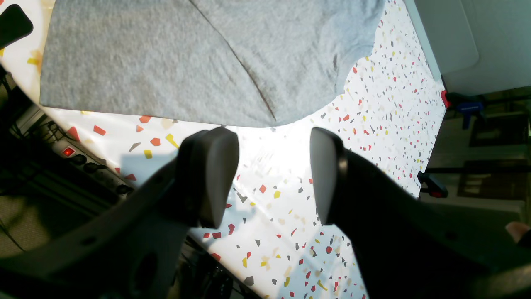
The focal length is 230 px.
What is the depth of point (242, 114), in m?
0.297
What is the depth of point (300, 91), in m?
0.355
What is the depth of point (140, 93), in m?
0.231
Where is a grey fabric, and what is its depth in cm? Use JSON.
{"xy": [235, 62], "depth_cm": 29.2}
